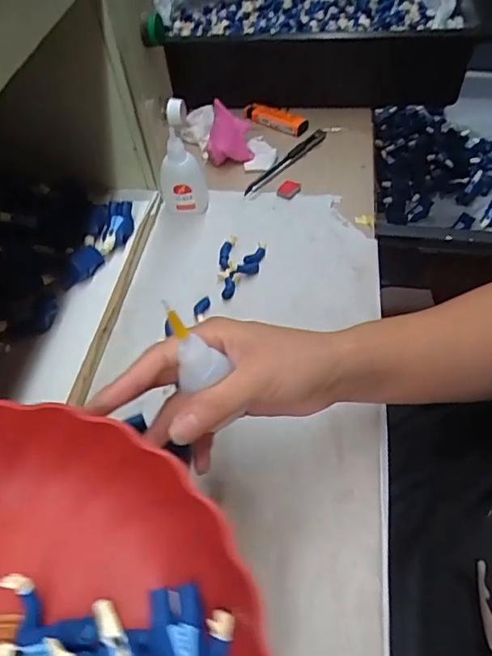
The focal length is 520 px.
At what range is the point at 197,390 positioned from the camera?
0.270 m

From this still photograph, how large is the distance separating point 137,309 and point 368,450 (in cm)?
22.0

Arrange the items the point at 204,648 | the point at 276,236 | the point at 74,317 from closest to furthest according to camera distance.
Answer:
the point at 204,648, the point at 74,317, the point at 276,236

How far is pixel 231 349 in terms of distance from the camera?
0.918ft

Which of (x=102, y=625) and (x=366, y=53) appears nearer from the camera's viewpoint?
(x=102, y=625)

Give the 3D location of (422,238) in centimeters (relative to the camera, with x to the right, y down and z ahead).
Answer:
(22.8, -11.6, 66.8)

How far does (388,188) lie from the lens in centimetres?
84.9

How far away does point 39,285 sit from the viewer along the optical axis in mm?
441

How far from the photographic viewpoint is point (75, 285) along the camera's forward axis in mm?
452

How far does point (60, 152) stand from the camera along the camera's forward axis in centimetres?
55.2

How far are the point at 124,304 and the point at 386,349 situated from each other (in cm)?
24.1

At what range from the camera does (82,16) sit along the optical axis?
0.365m

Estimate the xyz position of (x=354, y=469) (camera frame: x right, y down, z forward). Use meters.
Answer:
(0.074, 0.097, 0.354)

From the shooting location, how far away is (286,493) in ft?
1.134

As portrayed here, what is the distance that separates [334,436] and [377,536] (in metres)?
0.074

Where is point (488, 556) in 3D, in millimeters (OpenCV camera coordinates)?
(120, 113, 256)

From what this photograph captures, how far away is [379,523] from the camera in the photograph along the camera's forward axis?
0.332 metres

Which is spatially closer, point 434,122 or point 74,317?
point 74,317

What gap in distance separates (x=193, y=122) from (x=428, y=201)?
0.436 meters

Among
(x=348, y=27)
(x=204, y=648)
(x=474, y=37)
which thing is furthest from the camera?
(x=348, y=27)

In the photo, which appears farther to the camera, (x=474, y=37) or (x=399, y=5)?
(x=399, y=5)

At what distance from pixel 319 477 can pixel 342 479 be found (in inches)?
0.62

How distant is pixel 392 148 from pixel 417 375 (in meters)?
0.682
